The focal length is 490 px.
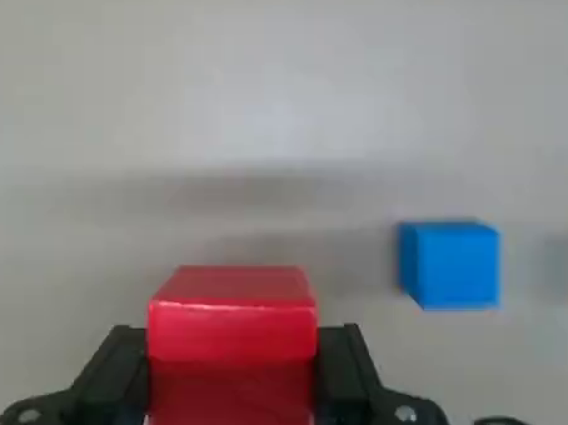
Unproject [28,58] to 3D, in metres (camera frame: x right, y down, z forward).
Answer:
(-0.176, -0.106, 0.320)

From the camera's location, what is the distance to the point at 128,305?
345mm

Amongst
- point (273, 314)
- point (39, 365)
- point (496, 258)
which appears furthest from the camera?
point (39, 365)

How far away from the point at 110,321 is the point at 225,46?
0.692 feet

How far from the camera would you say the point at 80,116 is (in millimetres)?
327

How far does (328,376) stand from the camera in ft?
0.381

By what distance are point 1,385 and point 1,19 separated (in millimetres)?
261

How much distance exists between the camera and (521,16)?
1.086 feet

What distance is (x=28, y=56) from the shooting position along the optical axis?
12.60 inches

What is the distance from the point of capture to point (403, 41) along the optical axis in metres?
0.330

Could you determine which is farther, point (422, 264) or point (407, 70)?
point (407, 70)

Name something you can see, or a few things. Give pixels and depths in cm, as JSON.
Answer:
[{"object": "red block", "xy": [232, 358], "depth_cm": 12.7}]

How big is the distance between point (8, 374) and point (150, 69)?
243mm

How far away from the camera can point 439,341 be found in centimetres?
35.8

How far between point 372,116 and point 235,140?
9.6cm

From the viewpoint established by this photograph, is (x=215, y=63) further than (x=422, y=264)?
Yes

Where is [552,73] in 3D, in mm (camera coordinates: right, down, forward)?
(187, -98, 337)

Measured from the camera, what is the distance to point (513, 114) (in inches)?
13.37
